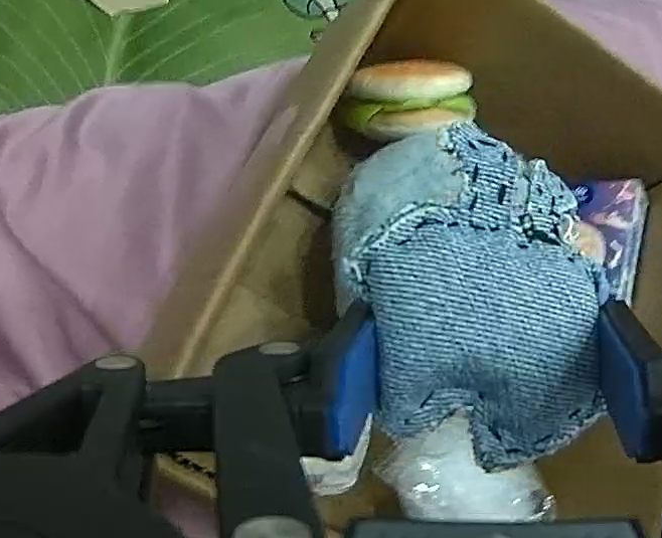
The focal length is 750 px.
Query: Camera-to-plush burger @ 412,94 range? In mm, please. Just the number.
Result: 252
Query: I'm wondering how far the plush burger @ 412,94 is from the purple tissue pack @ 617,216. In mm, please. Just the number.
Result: 95
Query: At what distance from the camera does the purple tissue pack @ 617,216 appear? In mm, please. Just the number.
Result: 274
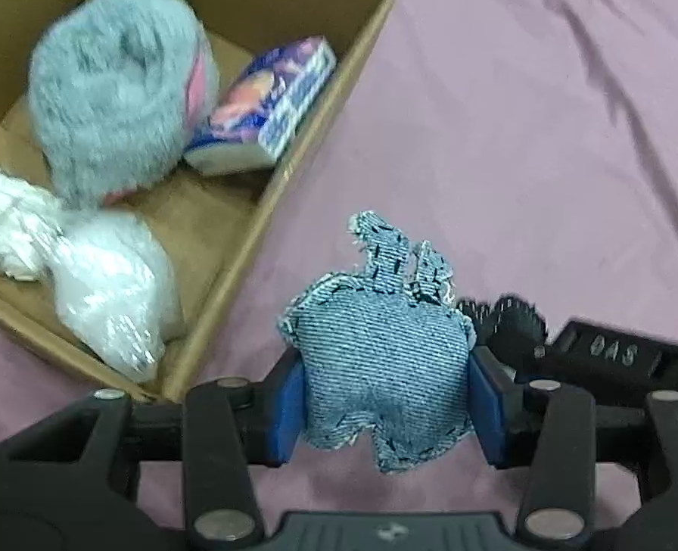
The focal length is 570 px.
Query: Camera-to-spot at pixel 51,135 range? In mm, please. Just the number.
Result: 191
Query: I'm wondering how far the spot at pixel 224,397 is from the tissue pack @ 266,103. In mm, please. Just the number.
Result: 154
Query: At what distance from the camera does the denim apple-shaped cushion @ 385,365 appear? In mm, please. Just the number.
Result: 129
